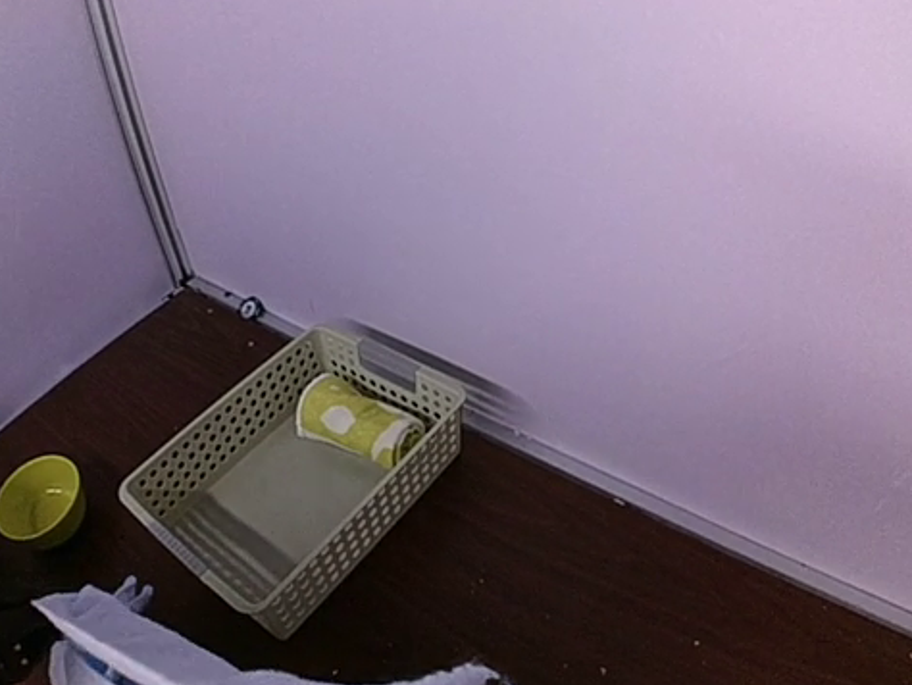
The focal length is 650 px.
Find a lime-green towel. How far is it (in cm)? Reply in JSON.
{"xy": [337, 416], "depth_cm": 65.2}
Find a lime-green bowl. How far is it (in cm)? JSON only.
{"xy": [39, 505], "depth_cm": 62.0}
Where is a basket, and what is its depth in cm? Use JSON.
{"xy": [270, 512], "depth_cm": 62.4}
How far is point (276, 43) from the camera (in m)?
0.56
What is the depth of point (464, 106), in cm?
49.3
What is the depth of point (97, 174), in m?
0.79
